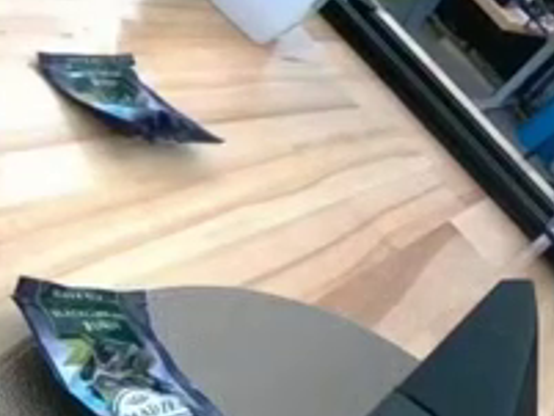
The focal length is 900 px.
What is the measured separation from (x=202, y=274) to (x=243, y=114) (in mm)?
163

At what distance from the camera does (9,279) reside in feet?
1.101

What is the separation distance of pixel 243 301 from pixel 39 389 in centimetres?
12.0

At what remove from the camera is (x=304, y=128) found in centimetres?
59.2

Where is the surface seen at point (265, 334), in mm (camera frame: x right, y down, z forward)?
(-3, 55, 404)

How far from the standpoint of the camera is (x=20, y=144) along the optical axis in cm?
39.5

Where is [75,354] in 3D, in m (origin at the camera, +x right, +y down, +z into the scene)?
(-0.062, 0.046, 0.312)

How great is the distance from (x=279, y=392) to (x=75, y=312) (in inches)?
3.78

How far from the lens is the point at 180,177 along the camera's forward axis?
452mm

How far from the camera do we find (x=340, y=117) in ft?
2.119

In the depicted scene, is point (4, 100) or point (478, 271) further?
point (478, 271)

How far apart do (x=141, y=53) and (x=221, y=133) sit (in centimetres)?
6.2

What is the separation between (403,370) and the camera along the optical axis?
45.5cm

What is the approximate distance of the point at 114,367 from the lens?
1.052 feet

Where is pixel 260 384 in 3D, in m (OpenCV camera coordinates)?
(-0.005, 0.071, 0.378)

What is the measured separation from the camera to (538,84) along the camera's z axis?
454.3 cm

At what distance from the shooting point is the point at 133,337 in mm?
341

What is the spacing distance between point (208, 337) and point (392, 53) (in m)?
0.478

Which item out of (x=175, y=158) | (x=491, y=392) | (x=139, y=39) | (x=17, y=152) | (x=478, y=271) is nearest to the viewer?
(x=491, y=392)

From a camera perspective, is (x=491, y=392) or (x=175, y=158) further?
(x=175, y=158)

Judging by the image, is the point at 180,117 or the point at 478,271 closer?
the point at 180,117

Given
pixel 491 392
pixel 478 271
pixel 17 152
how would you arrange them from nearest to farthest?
pixel 491 392 < pixel 17 152 < pixel 478 271

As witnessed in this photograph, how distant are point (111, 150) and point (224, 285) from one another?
82mm
